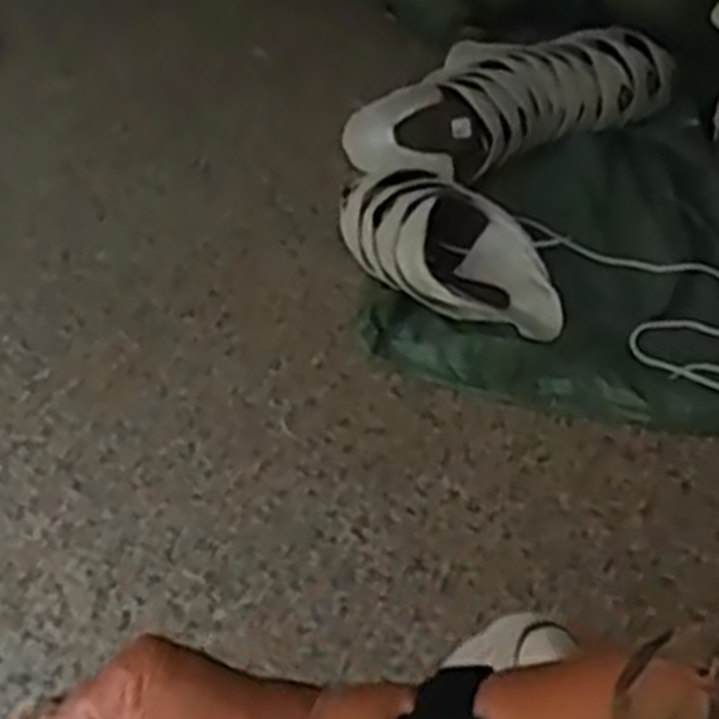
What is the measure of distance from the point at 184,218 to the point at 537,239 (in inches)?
18.31

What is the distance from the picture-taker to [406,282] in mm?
1319

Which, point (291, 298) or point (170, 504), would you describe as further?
point (291, 298)

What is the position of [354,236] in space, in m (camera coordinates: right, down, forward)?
(-0.006, -0.153, 1.383)

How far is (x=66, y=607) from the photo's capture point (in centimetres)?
105.4

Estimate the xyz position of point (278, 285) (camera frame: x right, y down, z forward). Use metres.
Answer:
(-0.099, -0.092, 1.393)

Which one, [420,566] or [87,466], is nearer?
[420,566]

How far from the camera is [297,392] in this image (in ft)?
4.112

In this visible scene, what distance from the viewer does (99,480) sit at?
1.170m

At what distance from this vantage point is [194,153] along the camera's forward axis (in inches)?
62.76

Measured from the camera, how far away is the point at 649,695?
0.361 m

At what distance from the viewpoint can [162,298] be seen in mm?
1382

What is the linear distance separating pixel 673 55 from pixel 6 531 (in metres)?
1.161

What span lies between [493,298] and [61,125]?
2.291 feet

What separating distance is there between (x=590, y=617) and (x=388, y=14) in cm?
123.2

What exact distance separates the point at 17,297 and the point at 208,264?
0.749ft

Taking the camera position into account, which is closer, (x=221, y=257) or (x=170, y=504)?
(x=170, y=504)

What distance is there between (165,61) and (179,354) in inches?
34.13

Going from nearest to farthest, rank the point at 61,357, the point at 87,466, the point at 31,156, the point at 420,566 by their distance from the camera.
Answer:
the point at 420,566, the point at 87,466, the point at 61,357, the point at 31,156

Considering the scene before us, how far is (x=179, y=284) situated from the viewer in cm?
140.1

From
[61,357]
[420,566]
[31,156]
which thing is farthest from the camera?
[31,156]

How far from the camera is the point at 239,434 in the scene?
3.978 ft

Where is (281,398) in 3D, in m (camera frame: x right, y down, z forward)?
(-0.084, 0.041, 1.248)
